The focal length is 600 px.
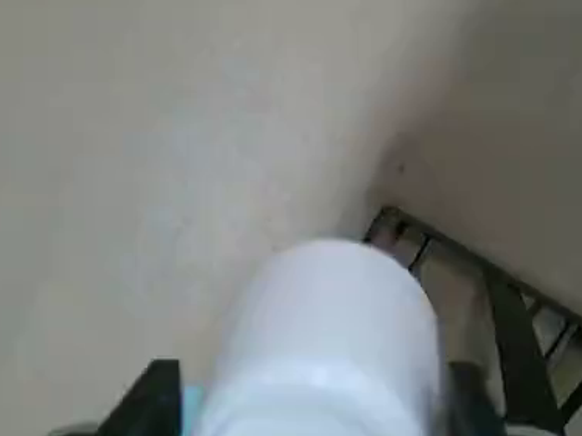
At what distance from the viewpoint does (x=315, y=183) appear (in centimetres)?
30.0

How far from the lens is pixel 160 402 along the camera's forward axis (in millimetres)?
135

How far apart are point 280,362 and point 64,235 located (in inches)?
9.43

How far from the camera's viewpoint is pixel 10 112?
329 millimetres

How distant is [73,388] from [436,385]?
0.875ft

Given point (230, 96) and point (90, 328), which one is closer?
point (230, 96)

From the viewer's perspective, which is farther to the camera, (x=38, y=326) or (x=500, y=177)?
(x=38, y=326)

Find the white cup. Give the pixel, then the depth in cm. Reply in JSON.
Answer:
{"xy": [317, 405], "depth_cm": 12.5}

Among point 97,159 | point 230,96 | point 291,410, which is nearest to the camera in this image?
point 291,410

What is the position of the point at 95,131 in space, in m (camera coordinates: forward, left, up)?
(0.320, 0.100, 0.045)

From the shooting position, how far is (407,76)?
27.9cm

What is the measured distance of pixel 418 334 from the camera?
0.159 meters

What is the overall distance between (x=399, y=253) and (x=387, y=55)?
9.7 cm

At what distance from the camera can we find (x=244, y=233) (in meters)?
0.314

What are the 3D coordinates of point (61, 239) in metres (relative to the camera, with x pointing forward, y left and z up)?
(0.338, 0.123, -0.011)

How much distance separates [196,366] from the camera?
0.337m

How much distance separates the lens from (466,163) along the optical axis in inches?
11.08

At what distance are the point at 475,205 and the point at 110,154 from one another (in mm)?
188
